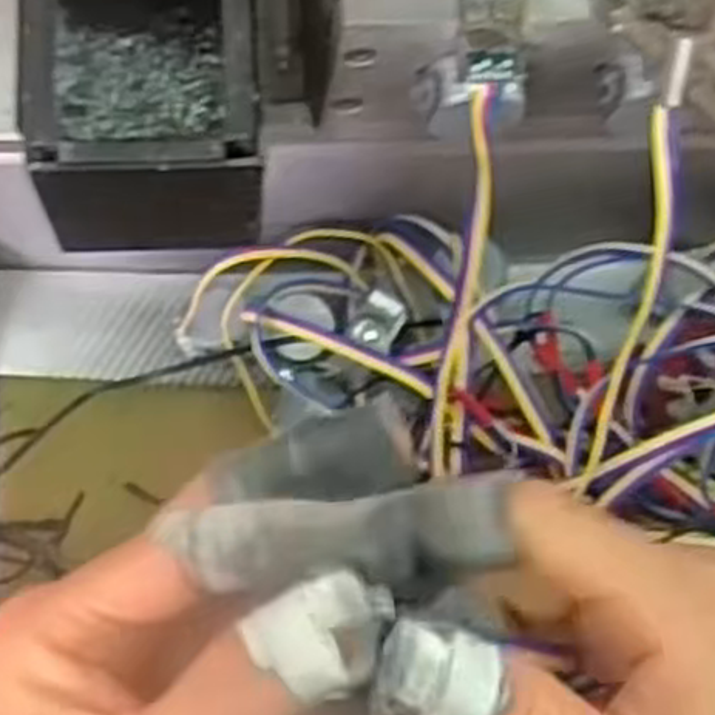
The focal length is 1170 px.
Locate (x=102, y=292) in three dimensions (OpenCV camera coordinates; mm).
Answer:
(-93, -24, 421)

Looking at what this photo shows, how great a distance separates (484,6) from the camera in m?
0.28

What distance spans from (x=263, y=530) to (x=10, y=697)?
0.06 metres

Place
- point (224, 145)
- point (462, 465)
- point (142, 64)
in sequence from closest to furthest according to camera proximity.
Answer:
1. point (224, 145)
2. point (142, 64)
3. point (462, 465)

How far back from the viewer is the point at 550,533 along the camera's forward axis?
0.23 metres

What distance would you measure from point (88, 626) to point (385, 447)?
0.233 feet

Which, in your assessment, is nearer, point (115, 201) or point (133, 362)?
point (115, 201)

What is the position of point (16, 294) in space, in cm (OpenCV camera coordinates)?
(-12.2, -2.3, 41.0)

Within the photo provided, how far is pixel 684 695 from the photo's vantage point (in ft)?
0.73

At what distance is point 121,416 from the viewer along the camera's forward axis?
429 mm

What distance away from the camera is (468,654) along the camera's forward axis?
21.4cm

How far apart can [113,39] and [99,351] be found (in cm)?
13.0

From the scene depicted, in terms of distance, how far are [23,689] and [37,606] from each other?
17 mm

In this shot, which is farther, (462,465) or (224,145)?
(462,465)

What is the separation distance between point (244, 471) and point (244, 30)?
3.91 inches

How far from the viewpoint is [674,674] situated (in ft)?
0.73

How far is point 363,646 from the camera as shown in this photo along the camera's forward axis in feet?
0.69

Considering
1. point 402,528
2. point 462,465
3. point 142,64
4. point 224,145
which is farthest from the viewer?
point 462,465

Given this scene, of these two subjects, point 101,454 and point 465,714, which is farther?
point 101,454

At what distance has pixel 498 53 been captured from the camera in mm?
283

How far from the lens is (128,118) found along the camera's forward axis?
1.033 ft

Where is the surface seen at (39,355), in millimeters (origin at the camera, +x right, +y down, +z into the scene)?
(-114, -1, 409)
